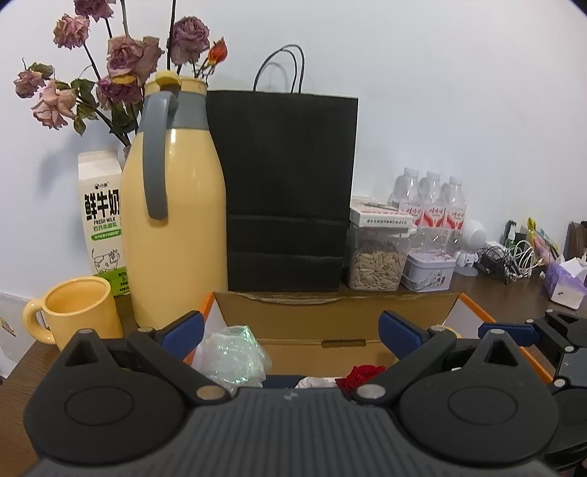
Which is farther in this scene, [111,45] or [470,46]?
[470,46]

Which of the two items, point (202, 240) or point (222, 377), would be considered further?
point (202, 240)

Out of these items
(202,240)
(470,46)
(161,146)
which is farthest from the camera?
(470,46)

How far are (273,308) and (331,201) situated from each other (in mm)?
202

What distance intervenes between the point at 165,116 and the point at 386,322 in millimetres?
234

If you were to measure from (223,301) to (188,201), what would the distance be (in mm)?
116

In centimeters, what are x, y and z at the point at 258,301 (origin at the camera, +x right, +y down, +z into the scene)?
(-3.7, 6.4, 30.2)

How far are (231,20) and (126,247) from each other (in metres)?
0.473

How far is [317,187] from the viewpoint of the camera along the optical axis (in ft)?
1.376

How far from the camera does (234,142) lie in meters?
0.397

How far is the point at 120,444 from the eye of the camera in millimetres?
35

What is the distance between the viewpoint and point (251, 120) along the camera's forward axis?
0.389 meters

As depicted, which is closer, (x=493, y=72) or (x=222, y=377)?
(x=222, y=377)

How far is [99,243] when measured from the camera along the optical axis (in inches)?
13.47

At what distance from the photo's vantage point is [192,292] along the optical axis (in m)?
0.299

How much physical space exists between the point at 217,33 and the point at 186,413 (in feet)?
1.947

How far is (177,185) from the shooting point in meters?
0.259

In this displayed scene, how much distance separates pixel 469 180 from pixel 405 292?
1.157 ft

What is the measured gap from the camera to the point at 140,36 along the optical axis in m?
0.382

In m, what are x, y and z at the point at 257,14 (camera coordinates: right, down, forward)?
(-0.068, -0.463, 0.403)

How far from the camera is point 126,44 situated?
223 millimetres

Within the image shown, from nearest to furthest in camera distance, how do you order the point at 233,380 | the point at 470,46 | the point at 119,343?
the point at 119,343, the point at 233,380, the point at 470,46

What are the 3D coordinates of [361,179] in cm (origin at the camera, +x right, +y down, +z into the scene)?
(14.5, -13.5, 54.4)
